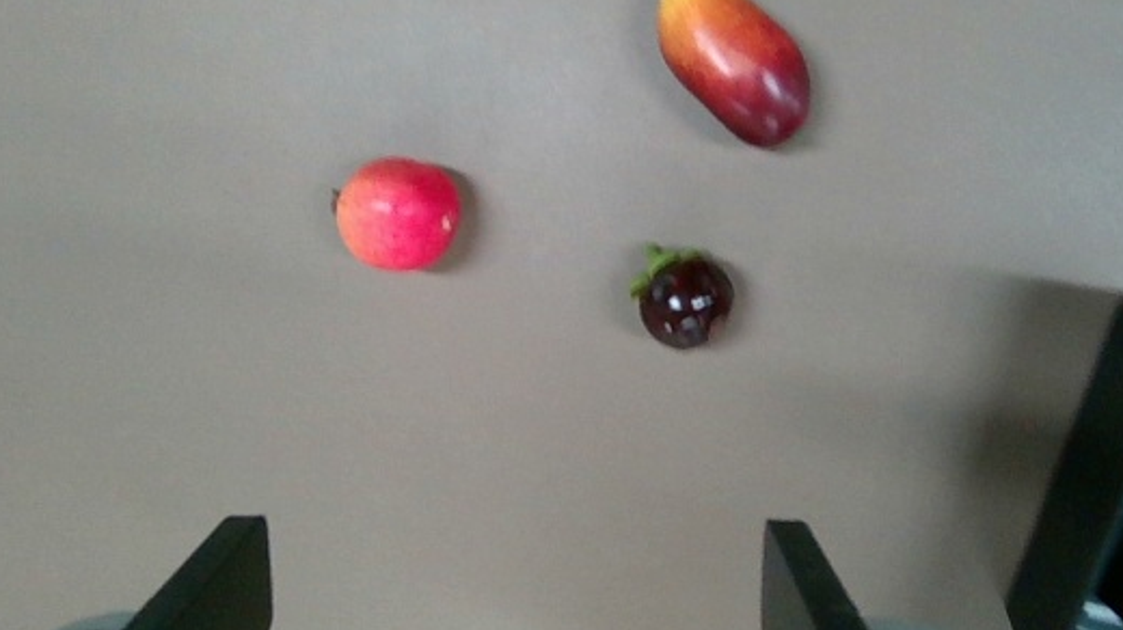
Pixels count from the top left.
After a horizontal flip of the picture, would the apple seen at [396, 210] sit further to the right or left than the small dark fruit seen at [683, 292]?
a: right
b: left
a
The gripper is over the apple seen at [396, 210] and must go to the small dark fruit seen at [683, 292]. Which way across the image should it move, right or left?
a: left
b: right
b
